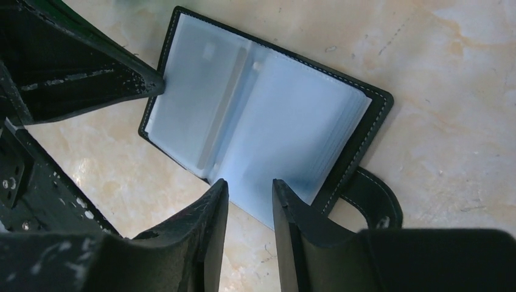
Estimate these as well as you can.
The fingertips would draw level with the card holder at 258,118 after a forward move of 0.04 m.
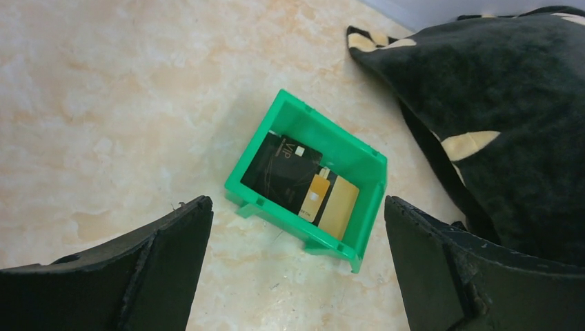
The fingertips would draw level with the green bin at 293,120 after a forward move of 0.17 m.
